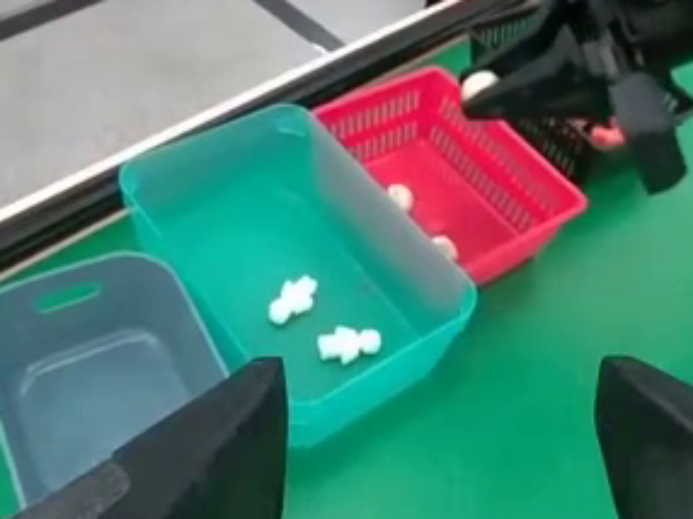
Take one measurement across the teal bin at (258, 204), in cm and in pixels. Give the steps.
Physical size ≈ 19.7 cm
Edges: (200, 135), (402, 389)
Apparent size = √((402 − 200)² + (389 − 135)²) = 325 px
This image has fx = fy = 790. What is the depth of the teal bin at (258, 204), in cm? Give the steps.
Distance = focal length × physical size / apparent size = 790 × 19.7 / 325 = 47.9 cm
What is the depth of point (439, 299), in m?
0.449
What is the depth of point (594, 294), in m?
0.518
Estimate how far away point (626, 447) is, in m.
0.097
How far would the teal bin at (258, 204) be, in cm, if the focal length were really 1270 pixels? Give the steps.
Distance = focal length × physical size / apparent size = 1270 × 19.7 / 325 = 77.0 cm
